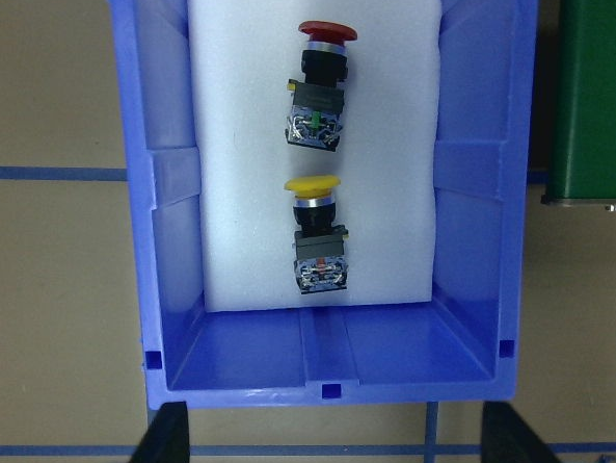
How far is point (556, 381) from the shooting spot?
41.8 cm

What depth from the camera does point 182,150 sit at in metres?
0.299

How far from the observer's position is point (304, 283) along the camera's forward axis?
34.6 centimetres

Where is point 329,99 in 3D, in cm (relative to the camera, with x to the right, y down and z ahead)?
(1.4, -8.5, 31.3)

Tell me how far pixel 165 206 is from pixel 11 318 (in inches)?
8.64

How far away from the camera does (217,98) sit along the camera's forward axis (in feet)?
1.098

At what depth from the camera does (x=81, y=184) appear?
372mm

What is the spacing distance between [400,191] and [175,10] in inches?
7.54

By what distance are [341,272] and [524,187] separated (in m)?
0.140

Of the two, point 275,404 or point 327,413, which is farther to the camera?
point 327,413

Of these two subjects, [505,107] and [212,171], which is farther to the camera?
[212,171]

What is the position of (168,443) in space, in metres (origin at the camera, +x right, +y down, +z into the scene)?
(-0.036, 0.055, 0.124)

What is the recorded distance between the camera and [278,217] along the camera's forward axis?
35.0cm

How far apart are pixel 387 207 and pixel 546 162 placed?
0.417ft

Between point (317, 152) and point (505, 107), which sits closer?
point (505, 107)

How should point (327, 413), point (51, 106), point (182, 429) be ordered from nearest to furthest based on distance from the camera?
point (182, 429) < point (51, 106) < point (327, 413)

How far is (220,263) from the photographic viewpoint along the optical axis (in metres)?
0.354

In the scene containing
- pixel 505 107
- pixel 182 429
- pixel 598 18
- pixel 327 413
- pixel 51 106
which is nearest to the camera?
pixel 182 429

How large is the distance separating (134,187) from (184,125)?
8.5cm

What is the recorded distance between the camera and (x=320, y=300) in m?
0.365

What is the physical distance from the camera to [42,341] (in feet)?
1.289

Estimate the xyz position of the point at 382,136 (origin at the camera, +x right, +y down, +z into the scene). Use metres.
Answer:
(0.053, -0.067, 0.344)

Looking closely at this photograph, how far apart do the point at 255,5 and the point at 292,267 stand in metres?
0.183
